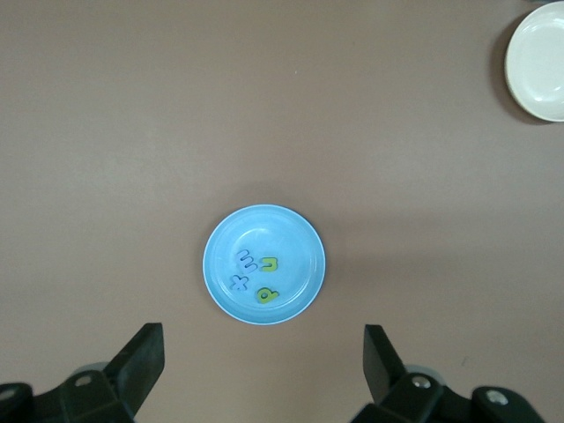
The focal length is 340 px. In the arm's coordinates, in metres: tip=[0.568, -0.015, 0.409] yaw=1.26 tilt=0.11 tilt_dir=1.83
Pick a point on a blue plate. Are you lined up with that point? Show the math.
Blue plate: at (263, 255)
Going straight down, the gripper lands at: (257, 245)
Offset right in the picture ≈ 0.009 m
Offset up in the picture ≈ -0.016 m
Picture right, in the arm's axes = (cos(yaw), sin(yaw)) = (cos(1.26), sin(1.26)) = (0.306, 0.952)
Picture up, in the arm's axes = (-sin(yaw), cos(yaw)) = (-0.952, 0.306)
Move = offset right · picture right + offset up · picture up = 0.009 · (0.306, 0.952) + (-0.016) · (-0.952, 0.306) = (0.018, 0.004) m
Goal = tip + move = (0.568, -0.015) + (0.018, 0.004) = (0.586, -0.011) m
Distance to move = √(0.018² + 0.004²) = 0.018 m
Lined up (within 0.02 m)? 0.018 < 0.02, so yes
